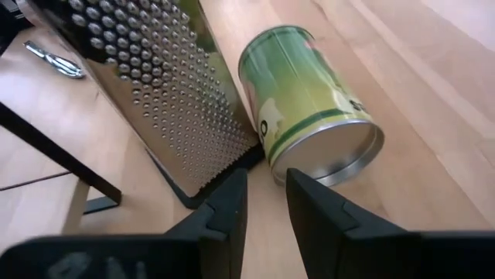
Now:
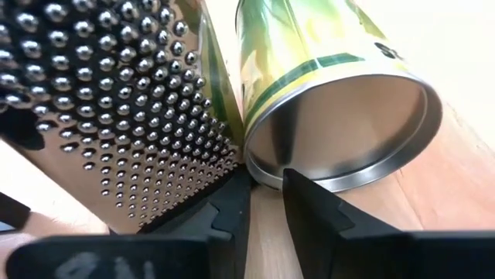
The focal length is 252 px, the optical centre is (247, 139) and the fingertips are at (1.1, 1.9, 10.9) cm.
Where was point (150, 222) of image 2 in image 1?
[204, 186]
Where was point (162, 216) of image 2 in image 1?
[210, 183]
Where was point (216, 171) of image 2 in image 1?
[239, 152]
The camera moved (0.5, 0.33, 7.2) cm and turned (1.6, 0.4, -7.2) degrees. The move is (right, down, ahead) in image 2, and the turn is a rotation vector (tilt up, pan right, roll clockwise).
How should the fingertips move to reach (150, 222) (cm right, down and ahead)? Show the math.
Match in image 1: (204, 186)
Lens distortion: small
With the camera's turn undone = (204, 186) rotated by (-1.6, -0.4, 7.2) degrees = (196, 187)
Parallax in x = 196 - 150 = 46 px
Pixels from centre = 196 - 247 = -51 px
Depth = (focal length * move right - pixels from centre * move ahead) / parallax = (252 * 0.5 - (-51) * 7.2) / 46 = (126 - (-367.2)) / 46 = 493.2 / 46 = 10.7 cm
Right of the camera = (x - centre x) * depth / focal length = (150 - 247) * 10.7 / 252 = -4.1 cm
Down from the camera = (y - centre y) * depth / focal length = (222 - 139) * 10.7 / 252 = 3.5 cm
Offset = (right, down, depth) - fingertips = (-4.1, 3.5, 10.7) - (1.1, 1.9, 10.9) = (-5.2, 1.6, -0.2) cm
Between the fingers? no
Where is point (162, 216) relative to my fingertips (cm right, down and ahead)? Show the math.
Match in image 1: (210, 183)
Lens distortion: small
With the camera's turn undone = (210, 183) rotated by (-1.6, -0.4, 7.2) degrees = (202, 185)
Parallax in x = 202 - 162 = 40 px
Pixels from centre = 202 - 247 = -45 px
Depth = (focal length * move right - pixels from centre * move ahead) / parallax = (252 * 0.5 - (-45) * 7.2) / 40 = (126 - (-324)) / 40 = 450 / 40 = 11.2 cm
Right of the camera = (x - centre x) * depth / focal length = (162 - 247) * 11.2 / 252 = -3.8 cm
Down from the camera = (y - centre y) * depth / focal length = (216 - 139) * 11.2 / 252 = 3.4 cm
Offset = (right, down, depth) - fingertips = (-3.8, 3.4, 11.2) - (1.1, 1.9, 10.9) = (-4.9, 1.5, 0.3) cm
Between the fingers? maybe
